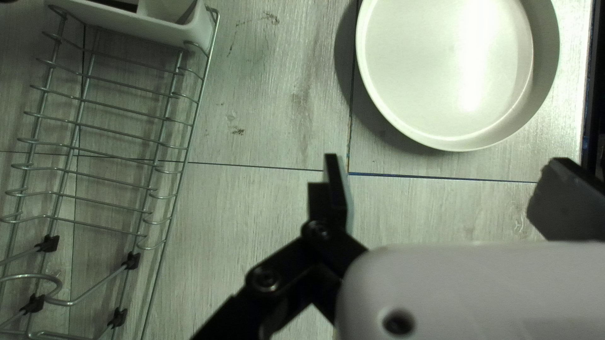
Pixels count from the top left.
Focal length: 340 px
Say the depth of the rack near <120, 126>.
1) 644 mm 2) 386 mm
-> 2
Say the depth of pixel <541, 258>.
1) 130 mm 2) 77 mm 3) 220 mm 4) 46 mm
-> 2
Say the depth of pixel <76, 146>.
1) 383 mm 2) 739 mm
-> 1
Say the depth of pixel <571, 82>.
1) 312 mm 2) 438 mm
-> 2
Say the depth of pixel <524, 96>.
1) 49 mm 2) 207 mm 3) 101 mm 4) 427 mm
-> 4
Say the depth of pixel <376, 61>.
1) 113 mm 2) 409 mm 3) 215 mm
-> 2
